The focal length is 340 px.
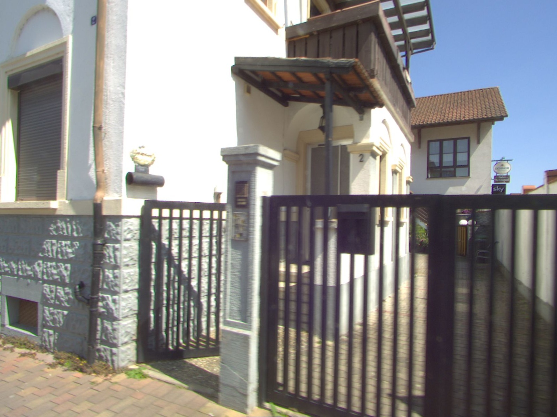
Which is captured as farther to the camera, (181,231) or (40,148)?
(40,148)

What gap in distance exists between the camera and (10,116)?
436 centimetres

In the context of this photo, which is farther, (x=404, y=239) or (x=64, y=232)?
(x=64, y=232)

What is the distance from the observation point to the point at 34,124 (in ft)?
13.9

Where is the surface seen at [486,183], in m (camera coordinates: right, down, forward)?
(11.45, -1.33, 18.79)

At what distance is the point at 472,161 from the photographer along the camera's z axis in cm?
1914

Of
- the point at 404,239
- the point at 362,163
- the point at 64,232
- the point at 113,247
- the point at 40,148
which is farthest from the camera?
the point at 362,163

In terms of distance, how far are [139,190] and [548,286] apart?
20.6 feet

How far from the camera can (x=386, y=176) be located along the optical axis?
22.5 feet

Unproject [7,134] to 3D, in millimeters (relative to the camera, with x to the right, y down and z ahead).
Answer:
(-3434, -902, 4355)

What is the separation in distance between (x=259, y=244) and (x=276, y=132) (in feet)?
11.8

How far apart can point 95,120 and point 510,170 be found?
20.8m

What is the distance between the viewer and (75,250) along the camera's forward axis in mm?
3479

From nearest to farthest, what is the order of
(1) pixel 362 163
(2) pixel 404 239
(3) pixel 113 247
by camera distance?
1. (2) pixel 404 239
2. (3) pixel 113 247
3. (1) pixel 362 163

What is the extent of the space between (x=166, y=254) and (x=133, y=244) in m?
0.42

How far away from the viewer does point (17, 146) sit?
4418 millimetres

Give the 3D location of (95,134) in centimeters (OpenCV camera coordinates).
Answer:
(-184, -71, 346)

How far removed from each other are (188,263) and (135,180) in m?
1.13

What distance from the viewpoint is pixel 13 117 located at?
4.40 meters

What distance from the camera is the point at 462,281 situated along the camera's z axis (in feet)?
30.5

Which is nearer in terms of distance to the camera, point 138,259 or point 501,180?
point 138,259

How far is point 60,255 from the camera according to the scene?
11.8 feet

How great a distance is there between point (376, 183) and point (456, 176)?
1640 cm
